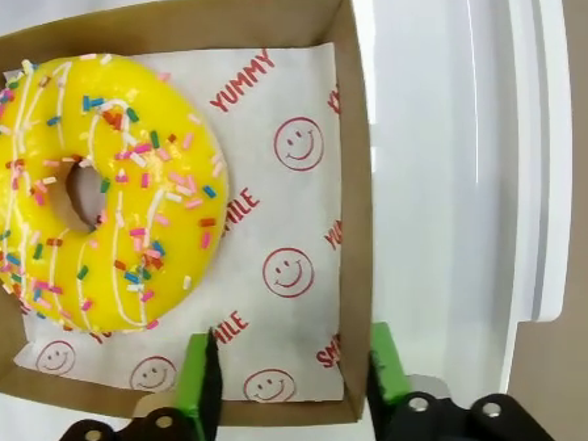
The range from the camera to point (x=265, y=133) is 156 millimetres.
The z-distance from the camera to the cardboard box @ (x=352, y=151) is 143 millimetres.
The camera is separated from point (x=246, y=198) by 161 millimetres.
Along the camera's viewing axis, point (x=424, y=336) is 165 millimetres out.
